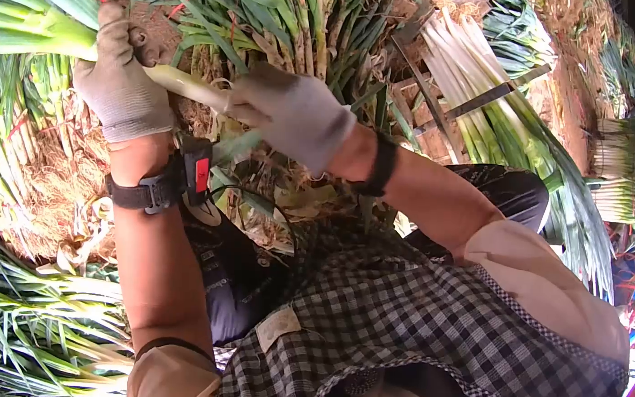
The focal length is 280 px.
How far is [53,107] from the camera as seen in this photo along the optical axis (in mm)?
482

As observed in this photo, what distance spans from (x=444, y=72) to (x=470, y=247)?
0.547m

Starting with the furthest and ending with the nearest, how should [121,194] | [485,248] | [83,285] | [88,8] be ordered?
1. [83,285]
2. [485,248]
3. [121,194]
4. [88,8]

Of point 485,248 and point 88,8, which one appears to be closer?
point 88,8

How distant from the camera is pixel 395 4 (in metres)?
0.893

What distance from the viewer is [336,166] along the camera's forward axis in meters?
0.254

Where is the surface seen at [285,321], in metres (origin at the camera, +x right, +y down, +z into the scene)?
(-0.026, 0.112, 0.234)

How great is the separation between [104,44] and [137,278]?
0.217 m

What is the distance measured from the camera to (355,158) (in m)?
0.252

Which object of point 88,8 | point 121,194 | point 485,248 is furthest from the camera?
point 485,248

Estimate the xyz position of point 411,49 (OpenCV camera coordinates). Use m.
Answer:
(0.272, -0.401, 0.653)

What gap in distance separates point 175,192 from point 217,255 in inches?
4.82

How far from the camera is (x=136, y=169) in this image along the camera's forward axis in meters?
0.196

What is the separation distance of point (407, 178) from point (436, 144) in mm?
736

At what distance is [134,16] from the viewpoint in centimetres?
65.8

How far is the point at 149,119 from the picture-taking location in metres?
0.189

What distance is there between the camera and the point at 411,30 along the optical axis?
636 mm

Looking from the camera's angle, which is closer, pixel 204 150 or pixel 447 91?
pixel 204 150

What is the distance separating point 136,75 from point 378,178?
23.7cm

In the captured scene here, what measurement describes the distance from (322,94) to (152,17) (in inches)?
33.59

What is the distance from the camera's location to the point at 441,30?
57.1cm

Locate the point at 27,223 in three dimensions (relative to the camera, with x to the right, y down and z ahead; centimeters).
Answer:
(-83.1, 8.1, 46.8)

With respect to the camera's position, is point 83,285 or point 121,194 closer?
point 121,194
